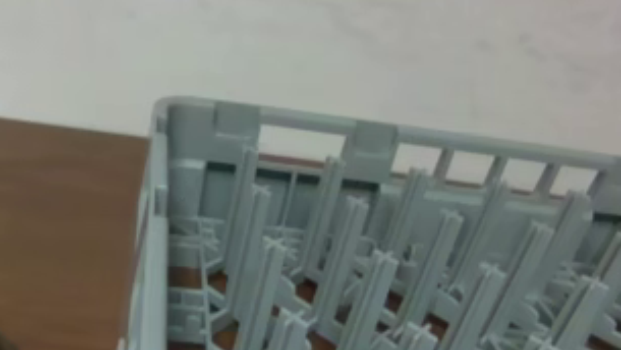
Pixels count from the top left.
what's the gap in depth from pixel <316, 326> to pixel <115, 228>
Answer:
Pixel <115, 228> is more remote from the camera than pixel <316, 326> by 2.5 inches.
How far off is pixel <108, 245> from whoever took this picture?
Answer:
Pixel <108, 245> is at a depth of 17.2 inches.
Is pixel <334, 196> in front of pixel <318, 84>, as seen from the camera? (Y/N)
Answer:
Y
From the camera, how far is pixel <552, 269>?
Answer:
From where the picture was taken, pixel <552, 269> is about 18.7 inches away.
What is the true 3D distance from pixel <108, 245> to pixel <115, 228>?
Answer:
Between pixel <108, 245> and pixel <115, 228>, the distance is 0.9 inches.
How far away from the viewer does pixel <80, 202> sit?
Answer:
In camera coordinates, pixel <80, 202> has a depth of 18.8 inches.
